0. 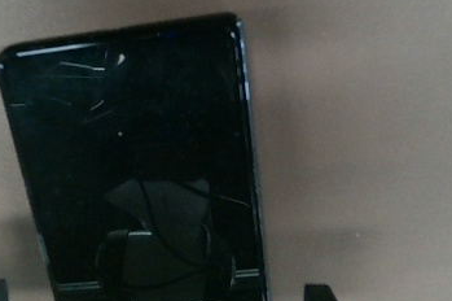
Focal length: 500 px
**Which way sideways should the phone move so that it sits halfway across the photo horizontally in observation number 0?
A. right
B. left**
A

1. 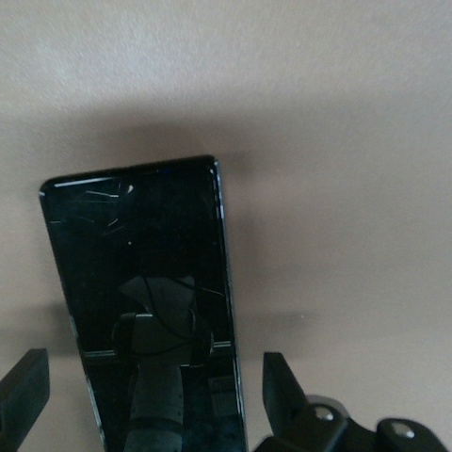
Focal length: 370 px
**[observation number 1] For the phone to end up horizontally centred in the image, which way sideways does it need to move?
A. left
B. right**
B

